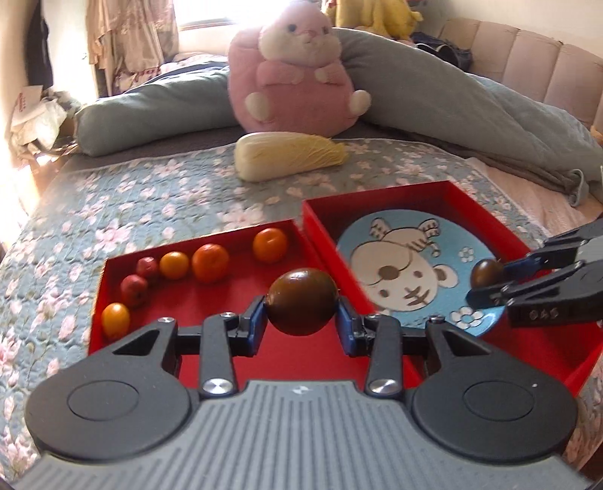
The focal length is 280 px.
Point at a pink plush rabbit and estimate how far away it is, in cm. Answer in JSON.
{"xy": [298, 72], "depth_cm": 52.9}
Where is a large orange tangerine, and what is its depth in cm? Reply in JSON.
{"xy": [210, 263], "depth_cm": 28.2}
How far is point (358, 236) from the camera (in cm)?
33.3
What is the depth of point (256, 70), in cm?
53.7
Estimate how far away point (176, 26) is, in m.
1.558
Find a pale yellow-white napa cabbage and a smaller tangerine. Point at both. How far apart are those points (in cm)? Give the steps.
Pale yellow-white napa cabbage: pixel (290, 155), depth ≈ 45.5 cm
Smaller tangerine: pixel (270, 245), depth ≈ 30.8 cm
Difference across the image ≈ 14.6 cm
Depth difference = 45.5 - 30.8 = 14.7 cm
Straight-line distance = sqrt(difference across the image^2 + depth difference^2) = sqrt(14.6^2 + 14.7^2) = 20.7 cm
